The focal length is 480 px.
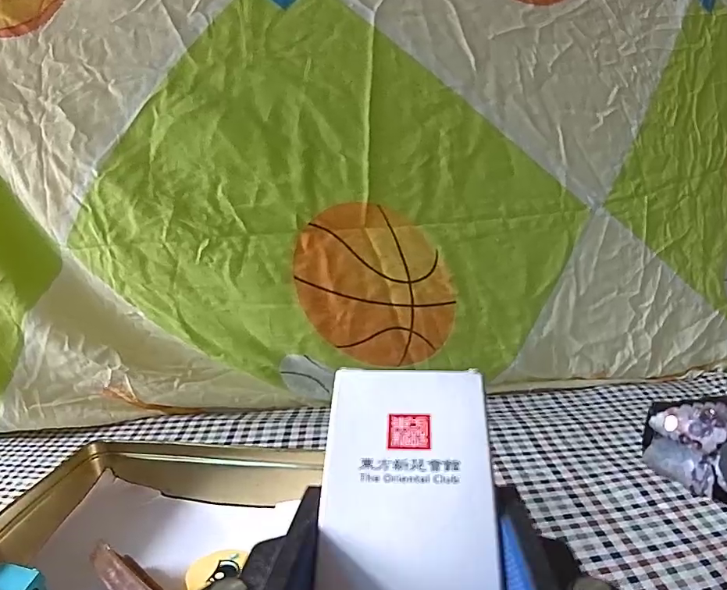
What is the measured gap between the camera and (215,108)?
404 mm

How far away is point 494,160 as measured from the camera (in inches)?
17.50

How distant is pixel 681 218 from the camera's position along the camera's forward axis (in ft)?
1.557

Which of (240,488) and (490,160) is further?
(490,160)

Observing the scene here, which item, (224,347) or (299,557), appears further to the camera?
(224,347)

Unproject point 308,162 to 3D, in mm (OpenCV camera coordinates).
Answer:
(-51, -122, 424)

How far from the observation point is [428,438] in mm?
110

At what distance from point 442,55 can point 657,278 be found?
34.2 centimetres

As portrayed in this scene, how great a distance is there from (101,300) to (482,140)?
40.7 cm

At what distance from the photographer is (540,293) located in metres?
0.467

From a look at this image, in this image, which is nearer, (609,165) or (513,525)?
(513,525)

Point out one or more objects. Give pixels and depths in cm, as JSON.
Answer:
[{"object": "tall white cardboard box", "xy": [408, 525], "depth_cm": 9.3}, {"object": "open gold metal tin", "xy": [33, 510], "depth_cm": 21.8}]

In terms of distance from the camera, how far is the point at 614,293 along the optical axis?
1.564 ft

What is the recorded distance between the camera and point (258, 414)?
473mm

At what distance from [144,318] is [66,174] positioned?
0.559 ft

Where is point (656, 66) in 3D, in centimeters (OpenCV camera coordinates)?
(33.6, -29.6, 45.1)

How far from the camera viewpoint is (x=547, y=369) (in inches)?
19.19

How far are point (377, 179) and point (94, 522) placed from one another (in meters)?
0.362
